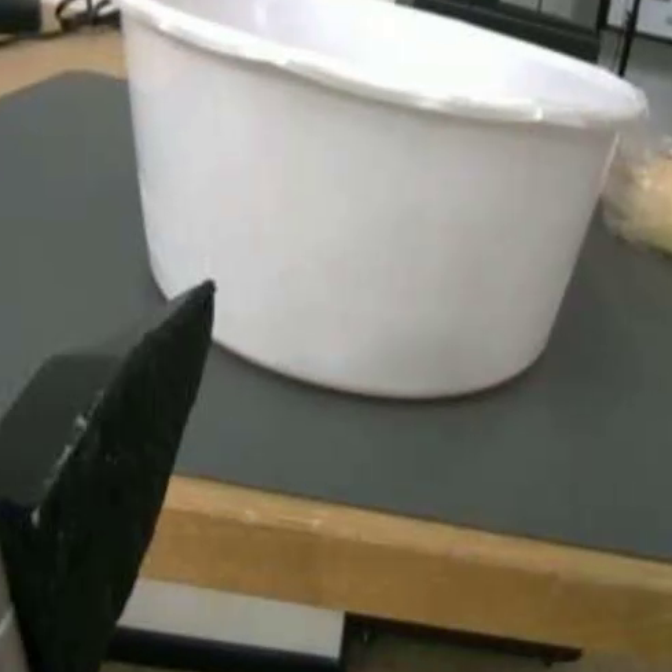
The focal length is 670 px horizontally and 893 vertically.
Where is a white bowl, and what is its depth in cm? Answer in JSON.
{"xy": [360, 171], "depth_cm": 21.7}
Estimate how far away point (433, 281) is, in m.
0.240
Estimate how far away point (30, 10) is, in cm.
62.9
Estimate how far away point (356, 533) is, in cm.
20.3
